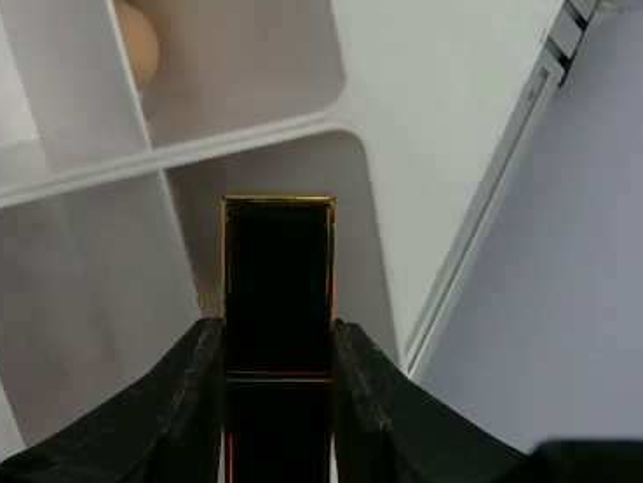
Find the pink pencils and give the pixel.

pink pencils not visible

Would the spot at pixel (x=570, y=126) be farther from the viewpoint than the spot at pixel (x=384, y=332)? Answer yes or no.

yes

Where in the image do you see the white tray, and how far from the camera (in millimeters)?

(x=230, y=136), 166 mm

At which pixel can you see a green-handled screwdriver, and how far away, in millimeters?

green-handled screwdriver not found

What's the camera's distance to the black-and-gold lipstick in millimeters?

134 mm

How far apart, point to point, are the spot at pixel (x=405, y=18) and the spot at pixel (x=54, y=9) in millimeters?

206 mm

